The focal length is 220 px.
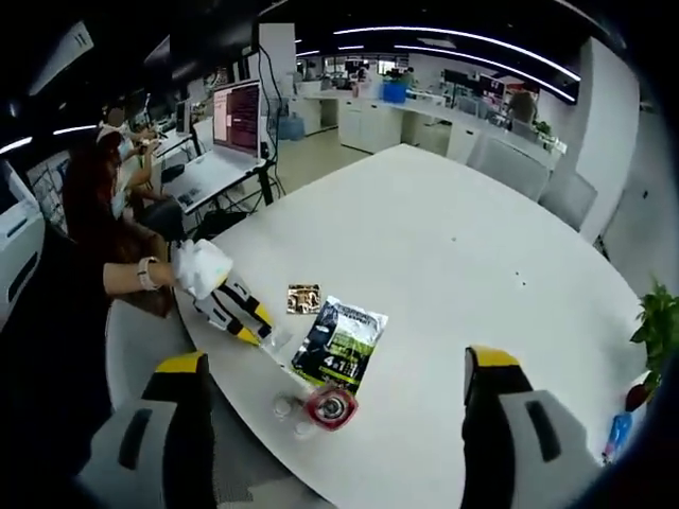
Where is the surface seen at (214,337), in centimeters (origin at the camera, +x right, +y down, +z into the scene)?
(-22.9, 15.7, 35.3)

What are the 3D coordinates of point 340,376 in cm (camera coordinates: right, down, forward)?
(0.4, 19.0, 30.8)

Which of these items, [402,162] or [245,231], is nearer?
[245,231]

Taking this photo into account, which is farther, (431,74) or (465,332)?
(431,74)

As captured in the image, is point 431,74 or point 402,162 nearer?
point 402,162

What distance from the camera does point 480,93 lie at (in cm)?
279.8

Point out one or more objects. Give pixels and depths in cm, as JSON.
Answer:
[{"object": "monitor", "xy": [236, 113], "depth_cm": 51.4}, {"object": "red-lidded jar", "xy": [331, 406], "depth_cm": 15.2}]

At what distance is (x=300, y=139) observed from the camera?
3214 mm

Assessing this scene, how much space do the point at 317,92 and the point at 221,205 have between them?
2.497m

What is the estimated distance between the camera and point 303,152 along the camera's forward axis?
2.806 meters

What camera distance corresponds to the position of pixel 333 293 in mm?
422

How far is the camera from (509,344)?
0.312 m

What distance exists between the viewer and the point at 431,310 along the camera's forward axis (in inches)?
15.15

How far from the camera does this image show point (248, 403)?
273mm

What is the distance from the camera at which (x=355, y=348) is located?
33.9cm

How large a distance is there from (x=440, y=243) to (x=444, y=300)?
16.8 centimetres

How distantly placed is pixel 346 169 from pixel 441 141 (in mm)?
3296

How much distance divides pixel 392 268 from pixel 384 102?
249.1 centimetres
